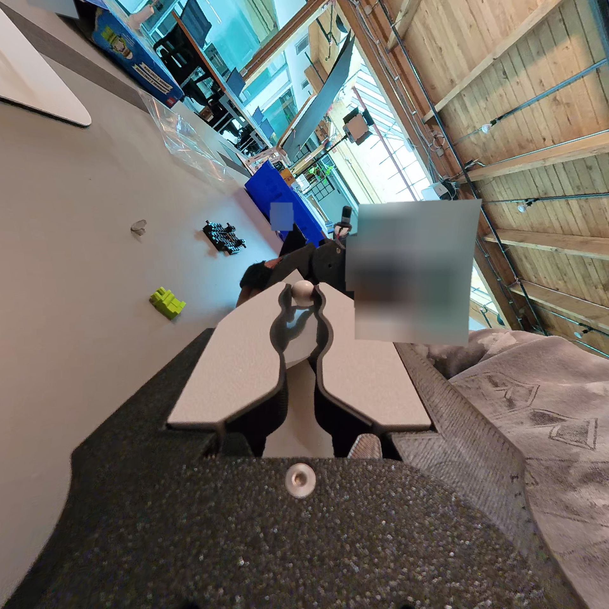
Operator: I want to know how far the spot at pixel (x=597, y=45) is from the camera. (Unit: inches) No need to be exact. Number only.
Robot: 83
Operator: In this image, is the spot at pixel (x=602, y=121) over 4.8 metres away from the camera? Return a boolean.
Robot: false
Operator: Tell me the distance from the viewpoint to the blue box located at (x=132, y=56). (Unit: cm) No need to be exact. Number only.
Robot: 39
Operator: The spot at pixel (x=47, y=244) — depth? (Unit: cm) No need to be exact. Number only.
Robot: 14
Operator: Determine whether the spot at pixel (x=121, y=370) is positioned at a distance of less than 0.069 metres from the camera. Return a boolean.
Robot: false
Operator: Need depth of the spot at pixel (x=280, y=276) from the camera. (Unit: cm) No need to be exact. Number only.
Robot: 23
